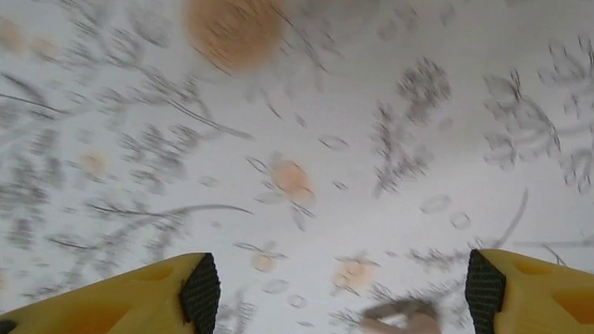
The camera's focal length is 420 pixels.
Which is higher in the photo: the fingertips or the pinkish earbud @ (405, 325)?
the fingertips
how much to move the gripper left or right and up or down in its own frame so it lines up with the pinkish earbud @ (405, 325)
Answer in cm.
right: 2.7 centimeters; down: 8.2 centimeters
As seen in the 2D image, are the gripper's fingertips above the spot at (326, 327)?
yes
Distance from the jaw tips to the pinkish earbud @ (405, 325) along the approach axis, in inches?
1.9 inches
